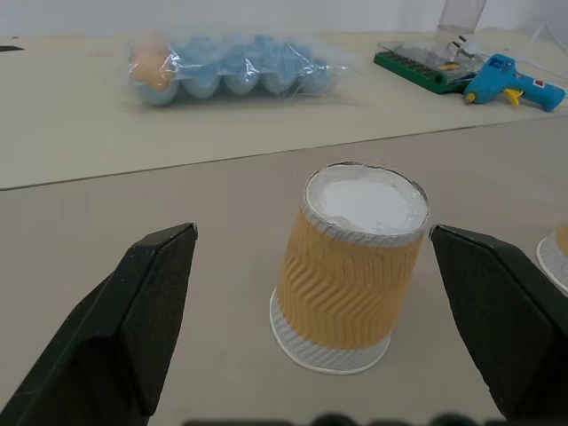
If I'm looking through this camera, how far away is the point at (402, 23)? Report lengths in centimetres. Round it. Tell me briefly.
74 cm or so.
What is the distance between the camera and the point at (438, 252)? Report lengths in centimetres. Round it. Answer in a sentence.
I'd say 10 cm.
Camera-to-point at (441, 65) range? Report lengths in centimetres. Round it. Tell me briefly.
About 50 cm.
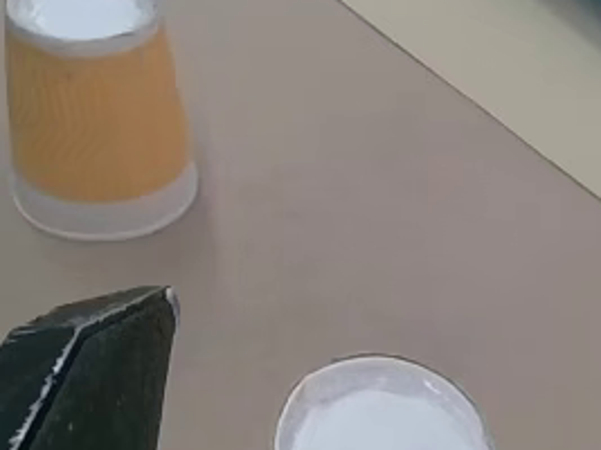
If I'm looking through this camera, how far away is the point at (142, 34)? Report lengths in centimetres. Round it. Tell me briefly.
31 cm or so.
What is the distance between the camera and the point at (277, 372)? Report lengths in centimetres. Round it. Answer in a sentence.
I'd say 31 cm.
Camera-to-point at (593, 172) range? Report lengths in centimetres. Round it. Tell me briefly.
About 40 cm.
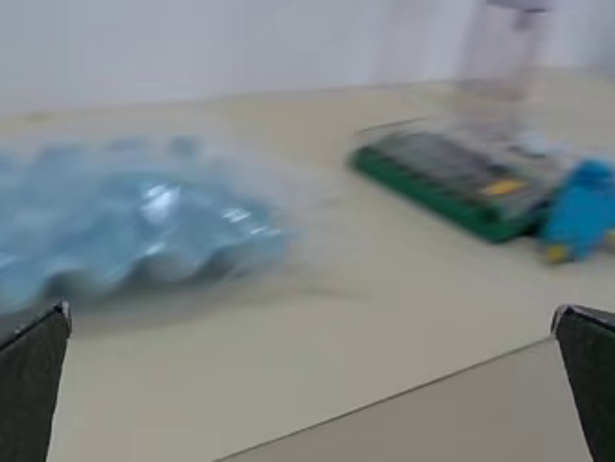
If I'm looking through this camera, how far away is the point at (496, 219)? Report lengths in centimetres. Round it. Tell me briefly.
52 cm or so.
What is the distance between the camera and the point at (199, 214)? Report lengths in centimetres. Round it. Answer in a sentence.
I'd say 40 cm.
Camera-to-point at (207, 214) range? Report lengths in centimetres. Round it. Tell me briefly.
About 40 cm.
